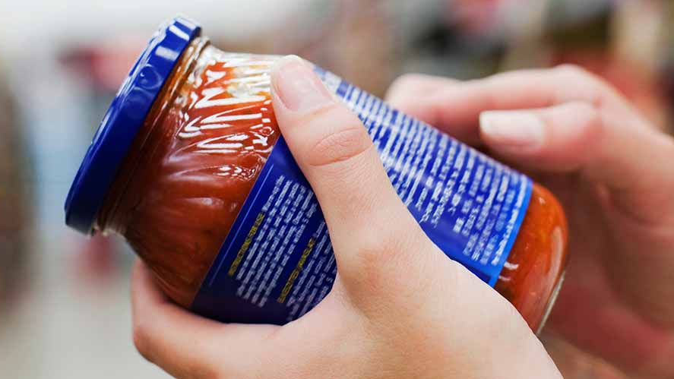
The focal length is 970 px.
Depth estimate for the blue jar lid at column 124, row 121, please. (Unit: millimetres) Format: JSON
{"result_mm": 272}
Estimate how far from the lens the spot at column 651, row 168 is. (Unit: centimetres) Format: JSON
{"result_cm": 36.6}
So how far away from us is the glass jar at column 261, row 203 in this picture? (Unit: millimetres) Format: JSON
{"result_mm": 265}
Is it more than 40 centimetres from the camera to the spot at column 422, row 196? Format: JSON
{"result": false}
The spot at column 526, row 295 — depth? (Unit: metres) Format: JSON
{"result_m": 0.289}
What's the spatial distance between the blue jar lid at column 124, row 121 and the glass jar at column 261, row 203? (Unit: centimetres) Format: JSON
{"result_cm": 4.6}
